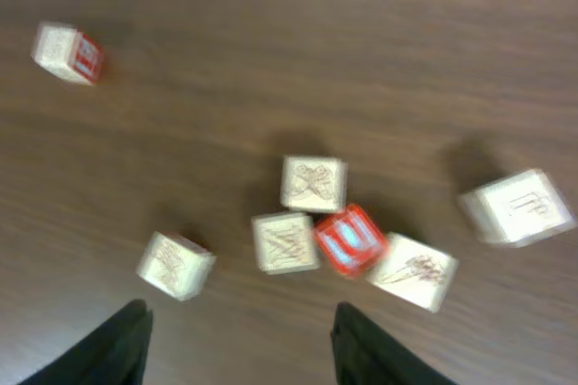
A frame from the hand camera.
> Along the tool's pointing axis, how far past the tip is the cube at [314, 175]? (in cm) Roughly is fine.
about 12 cm
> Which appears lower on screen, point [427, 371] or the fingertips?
point [427, 371]
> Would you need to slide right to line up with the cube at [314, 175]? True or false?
true
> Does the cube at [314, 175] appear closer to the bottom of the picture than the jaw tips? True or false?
false
